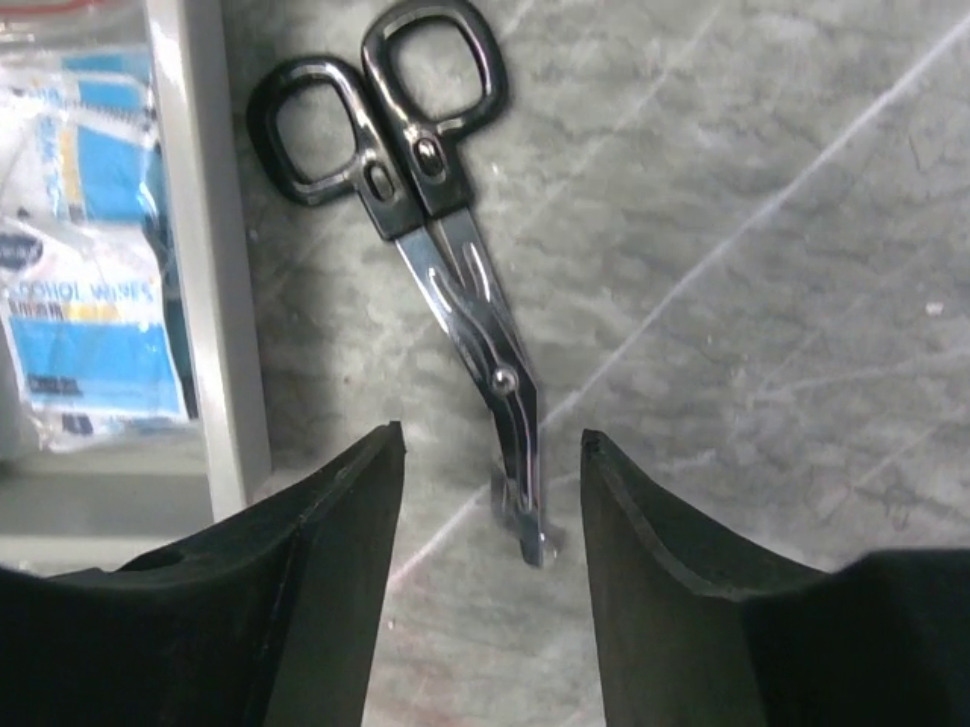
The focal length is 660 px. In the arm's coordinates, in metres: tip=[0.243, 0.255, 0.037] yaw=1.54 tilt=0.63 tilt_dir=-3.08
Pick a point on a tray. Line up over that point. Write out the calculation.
Tray: at (215, 273)
Where the gripper would land: (499, 405)
Offset right in the image ≈ -0.058 m
Offset up in the image ≈ 0.039 m
Image right, in the arm's axes = (cos(yaw), sin(yaw)) = (cos(1.54), sin(1.54)) = (0.031, 1.000)
Image up, in the arm's axes = (-sin(yaw), cos(yaw)) = (-1.000, 0.031)
Move = offset right * image right + offset up * image up = -0.058 * (0.031, 1.000) + 0.039 * (-1.000, 0.031) = (-0.041, -0.057) m
Goal = tip + move = (0.243, 0.255) + (-0.041, -0.057) = (0.202, 0.198) m
Distance to move = sqrt((-0.041)^2 + (-0.057)^2) = 0.070 m
Already lined up (within 0.02 m)? 0.070 >= 0.02, so no
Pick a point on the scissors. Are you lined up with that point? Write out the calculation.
Scissors: at (458, 290)
Where the gripper would land: (499, 405)
Offset right in the image ≈ -0.011 m
Offset up in the image ≈ 0.032 m
Image right, in the arm's axes = (cos(yaw), sin(yaw)) = (cos(1.54), sin(1.54)) = (0.031, 1.000)
Image up, in the arm's axes = (-sin(yaw), cos(yaw)) = (-1.000, 0.031)
Move = offset right * image right + offset up * image up = -0.011 * (0.031, 1.000) + 0.032 * (-1.000, 0.031) = (-0.032, -0.010) m
Goal = tip + move = (0.243, 0.255) + (-0.032, -0.010) = (0.211, 0.245) m
Distance to move = sqrt((-0.032)^2 + (-0.010)^2) = 0.034 m
Lined up (within 0.02 m)? 0.034 >= 0.02, so no
